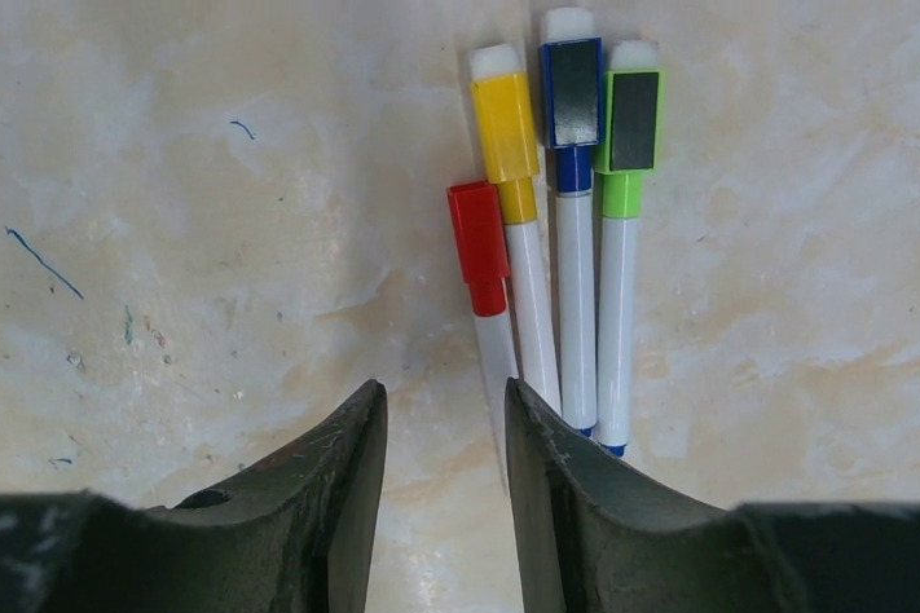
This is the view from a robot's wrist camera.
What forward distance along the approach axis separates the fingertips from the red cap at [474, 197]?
2.9 centimetres
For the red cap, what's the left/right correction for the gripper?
0.7 centimetres to the right
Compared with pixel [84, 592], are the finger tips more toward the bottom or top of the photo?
top
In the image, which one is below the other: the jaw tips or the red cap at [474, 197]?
the jaw tips
